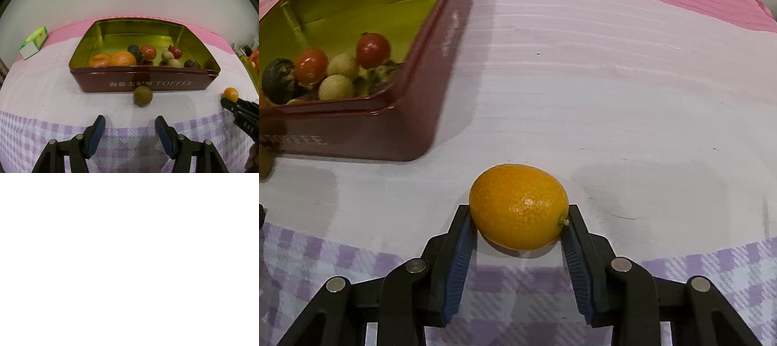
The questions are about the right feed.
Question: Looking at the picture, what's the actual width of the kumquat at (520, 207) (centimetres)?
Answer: 4.0 cm

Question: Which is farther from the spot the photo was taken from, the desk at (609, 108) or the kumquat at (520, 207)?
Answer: the desk

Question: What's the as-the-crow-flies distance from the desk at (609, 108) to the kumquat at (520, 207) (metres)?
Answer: 0.093 m

